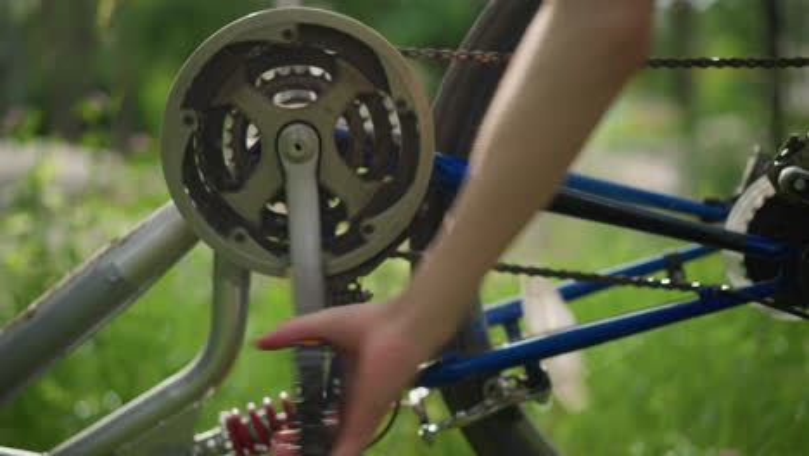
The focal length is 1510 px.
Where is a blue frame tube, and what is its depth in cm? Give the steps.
Pixel: (586, 335)
Endpoints: (417, 380), (777, 284)
Size in pixels = √((777 − 417)² + (380 − 284)²) = 373 px
Actual size ≈ 28.4 cm
Depth = focal length × actual size ÷ size in pixels = 1510 × 28.4 ÷ 373 = 115.0 cm
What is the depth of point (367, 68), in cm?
103.1
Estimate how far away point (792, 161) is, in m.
1.127
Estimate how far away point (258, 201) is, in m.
1.060
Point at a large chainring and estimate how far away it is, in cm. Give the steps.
Pixel: (280, 95)
Endpoints: (166, 113), (429, 161)
Size in pixels = √((429 − 166)² + (161 − 113)²) = 267 px
Actual size ≈ 18.5 cm
Depth = focal length × actual size ÷ size in pixels = 1510 × 18.5 ÷ 267 = 104.6 cm
